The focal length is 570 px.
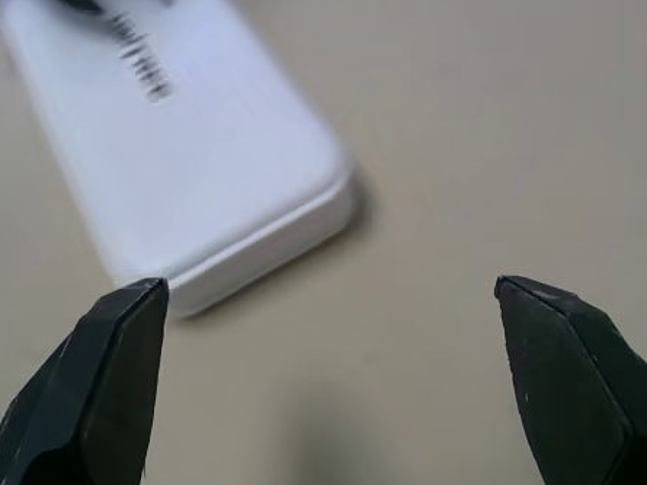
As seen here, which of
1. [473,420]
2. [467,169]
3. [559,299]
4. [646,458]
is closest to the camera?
[646,458]

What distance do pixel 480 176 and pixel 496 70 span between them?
5.1cm

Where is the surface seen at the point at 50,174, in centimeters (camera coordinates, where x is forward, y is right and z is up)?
(23.3, -11.4, 2.8)

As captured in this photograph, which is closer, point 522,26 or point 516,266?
point 516,266

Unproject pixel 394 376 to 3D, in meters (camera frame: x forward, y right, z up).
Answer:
(0.178, 0.022, -0.042)

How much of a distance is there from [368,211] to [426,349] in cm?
5.5

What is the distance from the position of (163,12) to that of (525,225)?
17.1 centimetres

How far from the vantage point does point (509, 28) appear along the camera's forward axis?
0.24 m

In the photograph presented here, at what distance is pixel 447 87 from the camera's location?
0.754 feet

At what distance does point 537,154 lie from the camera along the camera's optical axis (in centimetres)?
21.0

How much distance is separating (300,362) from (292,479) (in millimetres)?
36

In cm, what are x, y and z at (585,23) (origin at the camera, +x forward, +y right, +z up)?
(23.7, 10.4, 8.7)

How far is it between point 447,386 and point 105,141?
152mm

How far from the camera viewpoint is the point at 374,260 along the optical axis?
19.9 centimetres

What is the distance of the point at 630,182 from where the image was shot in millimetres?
200

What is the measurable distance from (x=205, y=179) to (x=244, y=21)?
0.322ft

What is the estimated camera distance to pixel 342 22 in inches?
9.93

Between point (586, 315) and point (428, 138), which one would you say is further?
point (428, 138)

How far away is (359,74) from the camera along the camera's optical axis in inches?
9.37

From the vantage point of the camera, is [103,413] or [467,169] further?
[467,169]

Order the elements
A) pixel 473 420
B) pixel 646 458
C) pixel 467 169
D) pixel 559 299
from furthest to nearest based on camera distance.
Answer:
pixel 467 169 > pixel 473 420 > pixel 559 299 > pixel 646 458

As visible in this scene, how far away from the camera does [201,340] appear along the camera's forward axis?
0.19 metres

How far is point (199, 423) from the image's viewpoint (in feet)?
0.58
